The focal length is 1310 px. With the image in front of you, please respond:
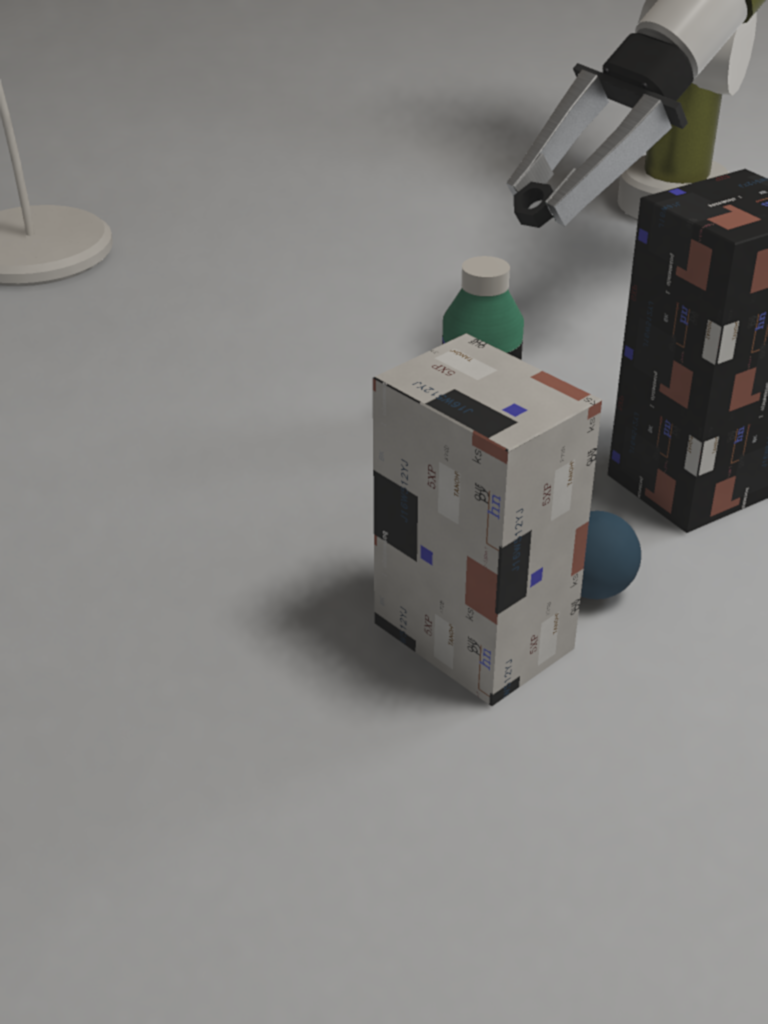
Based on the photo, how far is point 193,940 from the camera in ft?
1.833

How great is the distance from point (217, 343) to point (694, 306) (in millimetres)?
399

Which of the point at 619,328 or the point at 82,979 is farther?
the point at 619,328

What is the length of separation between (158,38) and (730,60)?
822 mm

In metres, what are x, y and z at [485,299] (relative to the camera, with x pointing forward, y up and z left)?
(0.813, 0.132, -0.063)

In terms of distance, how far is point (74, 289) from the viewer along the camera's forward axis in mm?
1061

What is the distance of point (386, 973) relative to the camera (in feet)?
1.789

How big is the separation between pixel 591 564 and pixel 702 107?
567 mm

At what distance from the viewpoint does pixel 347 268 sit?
1091mm

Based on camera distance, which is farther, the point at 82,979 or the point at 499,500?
the point at 499,500

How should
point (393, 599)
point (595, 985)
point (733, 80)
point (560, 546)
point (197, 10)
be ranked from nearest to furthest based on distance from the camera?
point (595, 985)
point (560, 546)
point (393, 599)
point (733, 80)
point (197, 10)

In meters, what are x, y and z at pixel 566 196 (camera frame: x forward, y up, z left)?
(0.847, 0.205, -0.118)

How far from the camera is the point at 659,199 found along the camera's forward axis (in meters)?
0.727

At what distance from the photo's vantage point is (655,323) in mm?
754

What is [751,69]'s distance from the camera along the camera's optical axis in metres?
1.517

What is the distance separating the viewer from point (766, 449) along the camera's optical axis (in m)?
0.792

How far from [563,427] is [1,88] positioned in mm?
650
